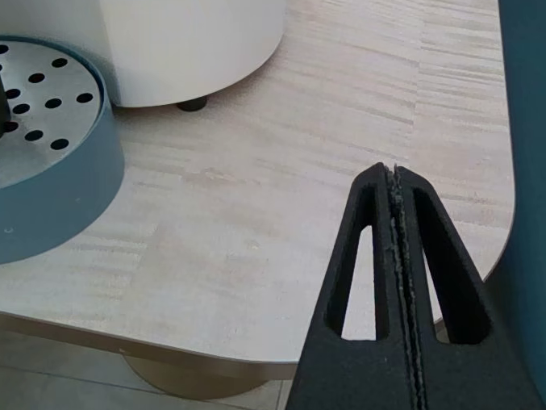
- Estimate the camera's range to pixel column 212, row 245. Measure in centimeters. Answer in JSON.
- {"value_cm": 28.1}
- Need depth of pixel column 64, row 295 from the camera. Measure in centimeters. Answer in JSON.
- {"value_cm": 26.3}
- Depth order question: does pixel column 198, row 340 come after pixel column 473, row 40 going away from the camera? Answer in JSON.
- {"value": false}
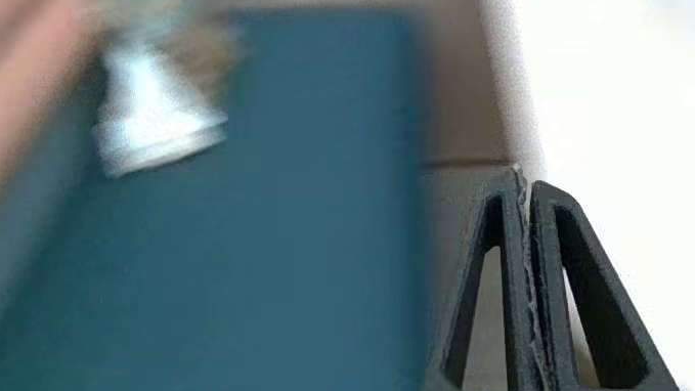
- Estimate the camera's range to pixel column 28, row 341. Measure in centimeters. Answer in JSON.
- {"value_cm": 81.3}
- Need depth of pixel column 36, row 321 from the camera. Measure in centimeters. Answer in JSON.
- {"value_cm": 83.4}
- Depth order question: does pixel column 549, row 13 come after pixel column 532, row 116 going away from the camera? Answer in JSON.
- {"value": true}
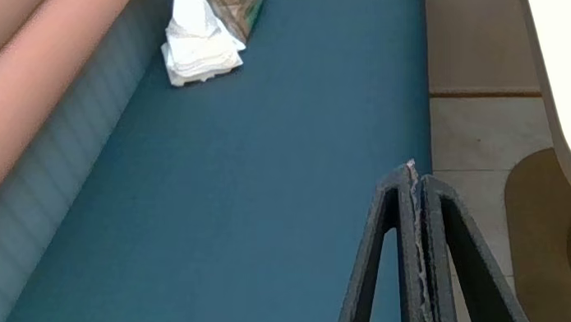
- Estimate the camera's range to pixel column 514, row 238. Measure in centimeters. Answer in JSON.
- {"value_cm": 111.9}
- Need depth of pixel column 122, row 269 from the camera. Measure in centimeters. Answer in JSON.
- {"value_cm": 69.3}
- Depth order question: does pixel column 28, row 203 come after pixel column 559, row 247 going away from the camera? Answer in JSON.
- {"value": false}
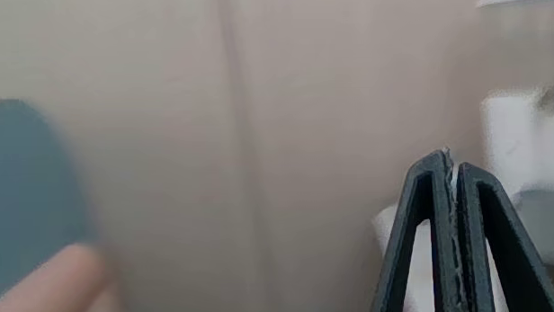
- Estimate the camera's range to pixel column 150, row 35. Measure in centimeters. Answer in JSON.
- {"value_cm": 133.0}
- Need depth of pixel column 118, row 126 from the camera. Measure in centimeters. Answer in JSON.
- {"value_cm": 136.5}
